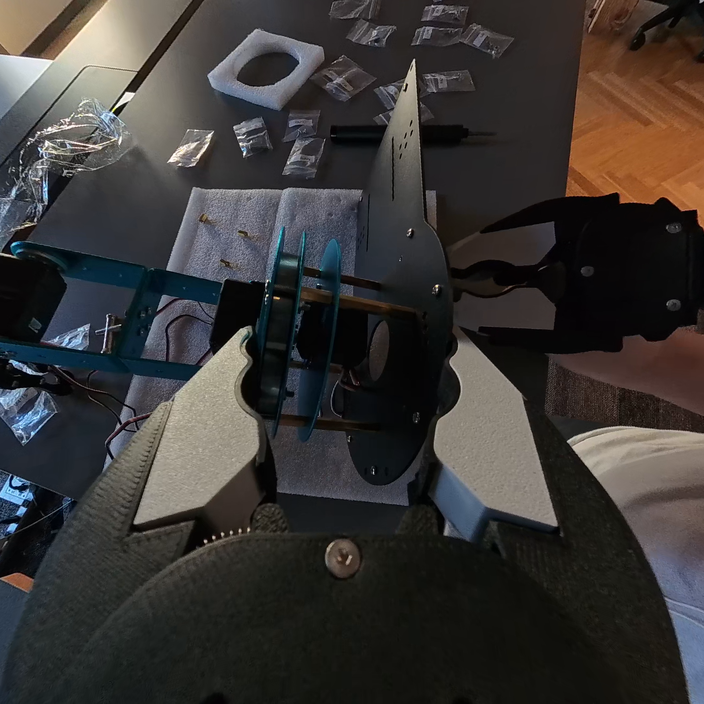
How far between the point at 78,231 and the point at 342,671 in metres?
0.477

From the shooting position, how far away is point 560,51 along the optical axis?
1.260 feet

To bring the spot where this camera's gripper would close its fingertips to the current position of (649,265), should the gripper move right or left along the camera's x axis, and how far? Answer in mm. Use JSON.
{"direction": "right", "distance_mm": 159}

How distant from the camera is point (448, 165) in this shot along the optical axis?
336 mm

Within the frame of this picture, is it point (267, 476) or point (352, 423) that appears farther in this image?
point (352, 423)

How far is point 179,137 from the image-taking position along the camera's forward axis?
0.384 m

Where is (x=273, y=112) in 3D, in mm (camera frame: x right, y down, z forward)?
(-103, -314, 388)

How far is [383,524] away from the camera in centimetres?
22.7

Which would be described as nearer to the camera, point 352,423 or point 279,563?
point 279,563

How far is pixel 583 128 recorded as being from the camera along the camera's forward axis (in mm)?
1694

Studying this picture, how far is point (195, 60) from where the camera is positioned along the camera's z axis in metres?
0.436

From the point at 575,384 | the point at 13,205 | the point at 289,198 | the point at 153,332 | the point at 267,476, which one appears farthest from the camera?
the point at 575,384

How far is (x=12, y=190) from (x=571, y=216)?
60.8 cm

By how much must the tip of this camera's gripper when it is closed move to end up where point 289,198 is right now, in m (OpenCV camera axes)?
(-0.070, -0.159, 0.181)

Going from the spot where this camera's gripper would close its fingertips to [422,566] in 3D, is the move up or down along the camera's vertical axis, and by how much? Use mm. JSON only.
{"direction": "down", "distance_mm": 50}

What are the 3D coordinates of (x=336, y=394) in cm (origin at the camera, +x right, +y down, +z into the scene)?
(-1.3, 3.7, 25.5)

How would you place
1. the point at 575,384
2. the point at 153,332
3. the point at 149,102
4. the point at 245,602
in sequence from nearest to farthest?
1. the point at 245,602
2. the point at 153,332
3. the point at 149,102
4. the point at 575,384

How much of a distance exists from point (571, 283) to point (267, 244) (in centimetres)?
27.3

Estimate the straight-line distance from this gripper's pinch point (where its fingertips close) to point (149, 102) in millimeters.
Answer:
509

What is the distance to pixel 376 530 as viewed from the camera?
0.226m

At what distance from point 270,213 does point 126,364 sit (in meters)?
0.246

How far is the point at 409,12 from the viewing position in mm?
432

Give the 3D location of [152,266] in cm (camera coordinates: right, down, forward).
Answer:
(-21.7, -9.3, 32.1)

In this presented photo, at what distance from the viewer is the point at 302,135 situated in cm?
36.9

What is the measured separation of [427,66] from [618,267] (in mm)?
407

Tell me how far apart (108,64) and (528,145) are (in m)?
0.616

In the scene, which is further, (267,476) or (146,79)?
(146,79)
